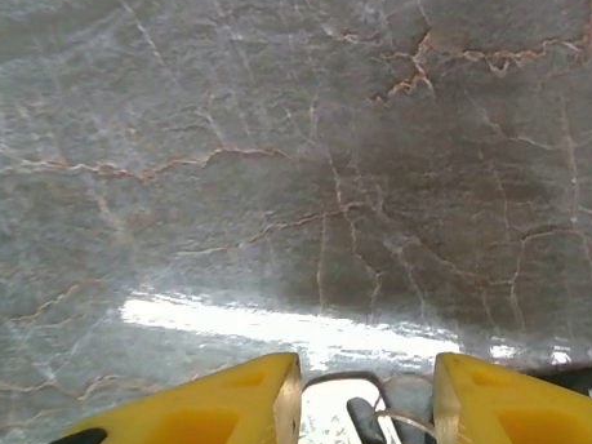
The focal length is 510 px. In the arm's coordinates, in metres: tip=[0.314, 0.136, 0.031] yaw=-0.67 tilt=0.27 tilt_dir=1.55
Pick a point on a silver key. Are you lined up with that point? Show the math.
Silver key: at (328, 440)
Spot straight below the gripper: (381, 328)
Error right in the image ≈ -0.012 m
Error up in the image ≈ -0.030 m
Image right, in the arm's axes = (cos(yaw), sin(yaw)) = (cos(-0.67), sin(-0.67)) = (0.784, -0.621)
Image up, in the arm's axes = (-sin(yaw), cos(yaw)) = (0.621, 0.784)
Move = error right × image right + error up × image up = -0.012 × (0.784, -0.621) + (-0.030) × (0.621, 0.784) = (-0.028, -0.016) m
New position = tip + move = (0.314, 0.136) + (-0.028, -0.016) = (0.286, 0.120) m
Length of the move = √((-0.028)² + (-0.016)²) = 0.032 m
Lined up (within 0.02 m)? 0.032 ≥ 0.02, so no
